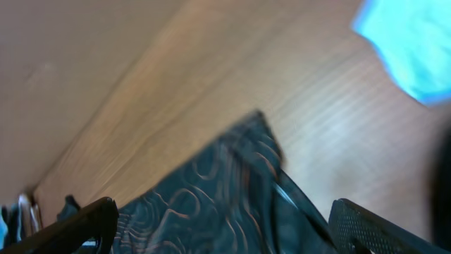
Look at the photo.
The correct sideways move for the gripper to avoid the light blue garment seen at x=404, y=25 is to the left.
Sliding the cloth seen at x=227, y=207 over to the light blue garment seen at x=404, y=25 would move it in the image in this vertical direction: up.
Compared with the cloth seen at x=227, y=207, the light blue garment seen at x=404, y=25 sits to the right in the photo.
In terms of distance from the viewer, the light blue garment seen at x=404, y=25 is, compared with the cloth seen at x=227, y=207, closer.
